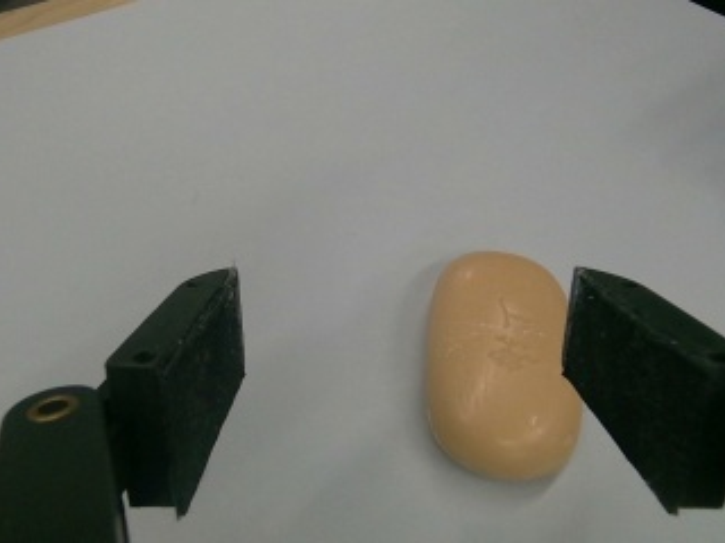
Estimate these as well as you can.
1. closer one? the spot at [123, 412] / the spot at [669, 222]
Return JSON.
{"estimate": "spot at [123, 412]"}
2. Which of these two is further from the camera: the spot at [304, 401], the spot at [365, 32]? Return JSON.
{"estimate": "spot at [365, 32]"}
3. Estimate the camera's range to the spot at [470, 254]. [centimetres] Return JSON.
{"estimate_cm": 20.9}
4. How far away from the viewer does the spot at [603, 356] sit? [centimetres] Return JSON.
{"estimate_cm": 8.8}
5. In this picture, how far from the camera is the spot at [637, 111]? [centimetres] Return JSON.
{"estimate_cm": 30.0}
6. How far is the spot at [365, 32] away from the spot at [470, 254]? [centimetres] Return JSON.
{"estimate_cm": 20.4}
